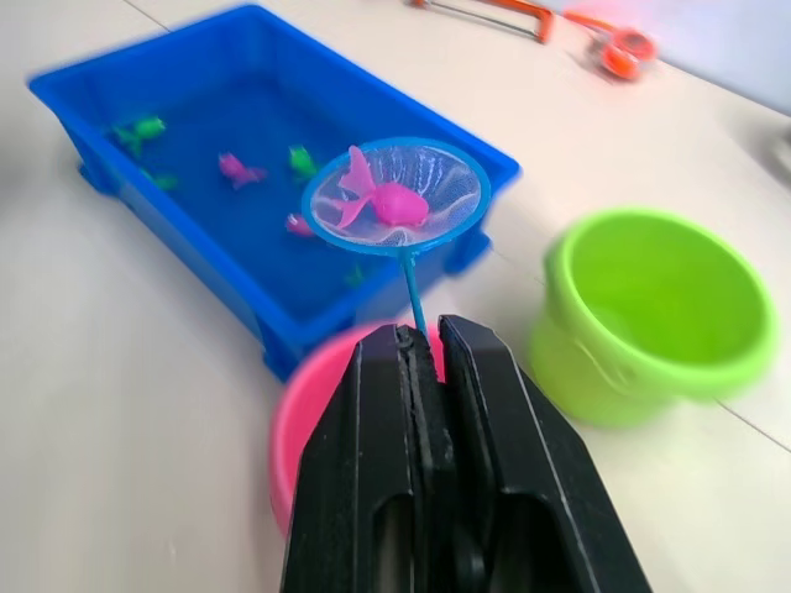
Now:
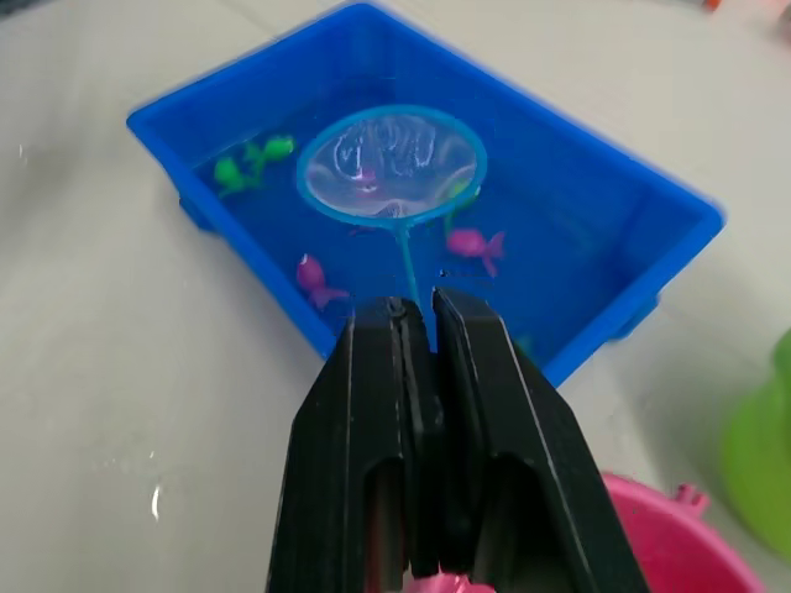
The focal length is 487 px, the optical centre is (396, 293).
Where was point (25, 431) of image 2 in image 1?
out of view
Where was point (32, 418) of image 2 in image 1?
out of view
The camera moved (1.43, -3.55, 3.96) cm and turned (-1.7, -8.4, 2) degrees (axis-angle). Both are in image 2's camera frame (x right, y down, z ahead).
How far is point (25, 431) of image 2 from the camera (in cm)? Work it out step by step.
Match in image 1: out of view, so can't triangulate
Estimated depth ~ 29.1 cm
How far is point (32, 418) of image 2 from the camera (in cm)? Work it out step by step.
Match in image 1: out of view, so can't triangulate
Estimated depth ~ 29.6 cm
